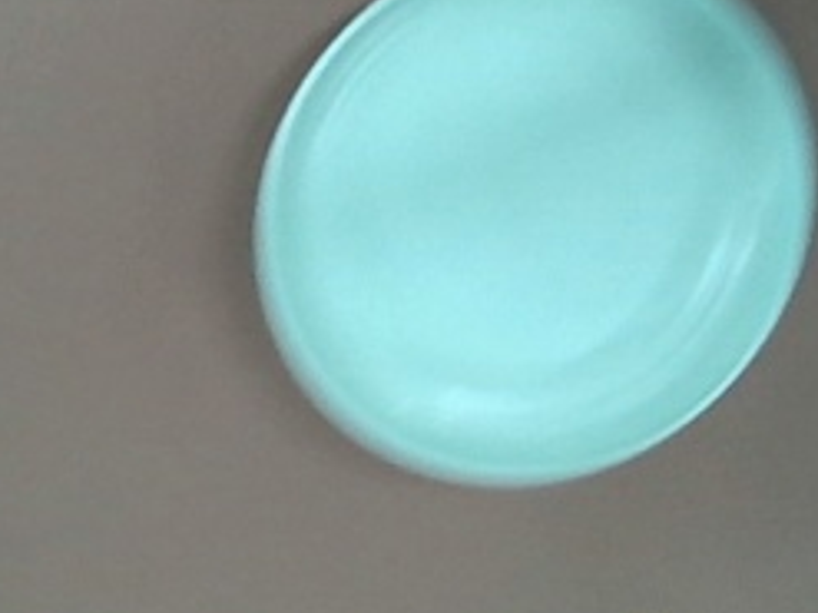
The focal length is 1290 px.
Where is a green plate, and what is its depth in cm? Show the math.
Position in the image: (538, 207)
Endpoints: (327, 417), (744, 0)
Size in pixels = sqrt((744 - 327)^2 + (417 - 0)^2) = 590 px
True size: about 20.6 cm
Depth = focal length * true size / size in pixels = 1290 * 20.6 / 590 = 45.0 cm
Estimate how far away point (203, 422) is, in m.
0.480
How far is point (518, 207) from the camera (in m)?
0.468
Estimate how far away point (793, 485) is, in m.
0.520
